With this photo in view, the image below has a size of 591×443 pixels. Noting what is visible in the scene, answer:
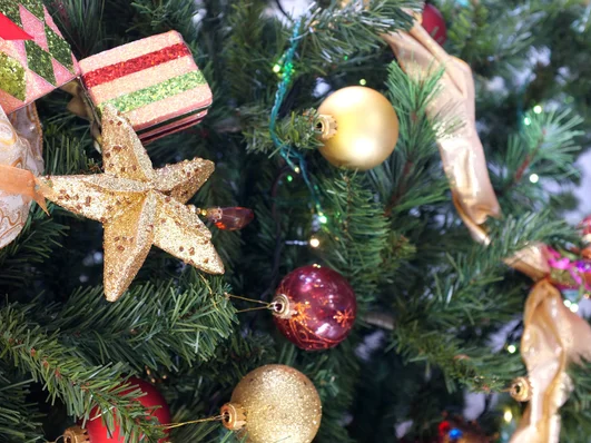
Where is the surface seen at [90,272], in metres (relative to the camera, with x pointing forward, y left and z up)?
(0.54, 0.19, -0.05)

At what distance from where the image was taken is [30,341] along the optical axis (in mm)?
376

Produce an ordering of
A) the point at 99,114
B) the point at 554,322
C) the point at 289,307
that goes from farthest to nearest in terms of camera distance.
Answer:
the point at 554,322 > the point at 289,307 > the point at 99,114

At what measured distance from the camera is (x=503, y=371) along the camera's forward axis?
0.56 m

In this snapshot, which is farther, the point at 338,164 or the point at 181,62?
the point at 338,164

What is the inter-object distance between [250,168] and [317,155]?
82 millimetres

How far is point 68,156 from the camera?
1.40 feet

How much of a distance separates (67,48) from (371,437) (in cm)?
55

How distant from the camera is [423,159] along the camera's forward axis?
574mm

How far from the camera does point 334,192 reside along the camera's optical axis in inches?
20.3

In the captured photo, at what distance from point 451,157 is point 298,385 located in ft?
0.88

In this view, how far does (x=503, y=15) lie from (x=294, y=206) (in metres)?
0.41

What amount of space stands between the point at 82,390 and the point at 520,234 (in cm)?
41

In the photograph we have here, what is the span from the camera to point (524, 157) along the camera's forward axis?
635 mm

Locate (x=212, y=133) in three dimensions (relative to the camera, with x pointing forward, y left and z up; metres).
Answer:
(0.57, 0.08, 0.09)

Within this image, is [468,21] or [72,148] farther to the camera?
[468,21]

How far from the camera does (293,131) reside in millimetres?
483

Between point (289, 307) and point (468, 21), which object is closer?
point (289, 307)

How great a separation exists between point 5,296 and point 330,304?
264 millimetres

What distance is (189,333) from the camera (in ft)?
1.44

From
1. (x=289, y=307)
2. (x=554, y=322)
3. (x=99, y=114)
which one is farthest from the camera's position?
(x=554, y=322)

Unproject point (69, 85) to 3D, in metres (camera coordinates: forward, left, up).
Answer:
(0.45, 0.17, 0.11)

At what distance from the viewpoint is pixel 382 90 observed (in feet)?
2.11
